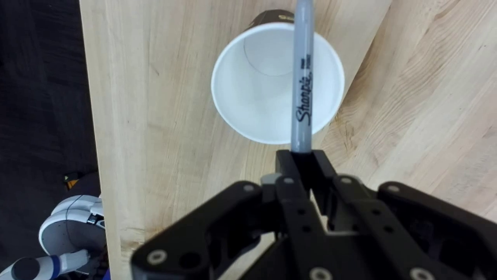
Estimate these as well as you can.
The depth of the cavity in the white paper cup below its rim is 4.2 in.
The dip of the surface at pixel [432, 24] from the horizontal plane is 0 deg.
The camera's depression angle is 53 deg.
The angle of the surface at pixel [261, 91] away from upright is 0 deg.
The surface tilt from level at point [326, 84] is 53 deg.
